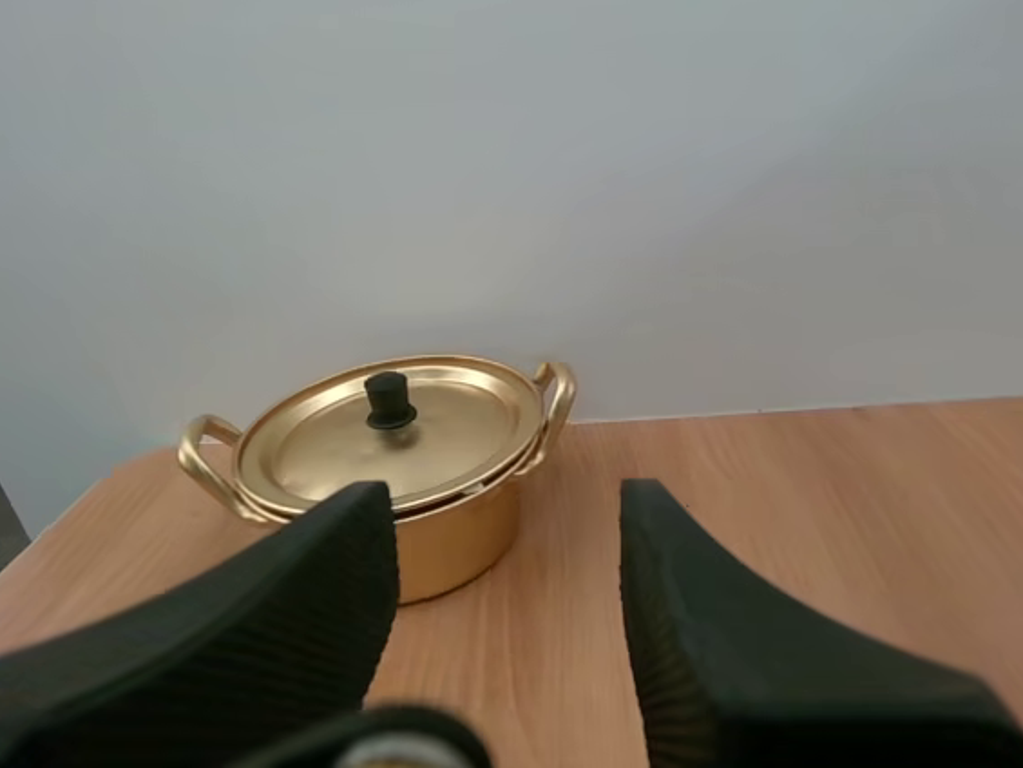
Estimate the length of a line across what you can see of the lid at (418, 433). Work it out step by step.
True span ≈ 16.6 cm
Opposite edges: (242, 439), (541, 429)
Apparent span = √((541 − 242)² + (439 − 429)²) = 299 px
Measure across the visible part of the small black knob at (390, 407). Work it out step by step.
True span ≈ 3.0 cm
Opposite edges: (387, 371), (393, 427)
Apparent span = √((393 − 387)² + (427 − 371)²) = 56 px
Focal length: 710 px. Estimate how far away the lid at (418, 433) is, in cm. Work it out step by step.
Distance = focal length × true span / apparent span = 710 × 16.6 / 299 = 39.4 cm
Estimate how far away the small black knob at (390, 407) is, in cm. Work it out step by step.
Distance = focal length × true span / apparent span = 710 × 3.0 / 56 = 38.0 cm
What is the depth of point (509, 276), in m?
0.48
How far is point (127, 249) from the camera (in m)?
0.47
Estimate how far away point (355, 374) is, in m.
0.45
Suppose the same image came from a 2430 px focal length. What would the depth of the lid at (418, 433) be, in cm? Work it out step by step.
Distance = focal length × true span / apparent span = 2430 × 16.6 / 299 = 134.9 cm
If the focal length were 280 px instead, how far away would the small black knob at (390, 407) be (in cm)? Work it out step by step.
Distance = focal length × true span / apparent span = 280 × 3.0 / 56 = 15.0 cm
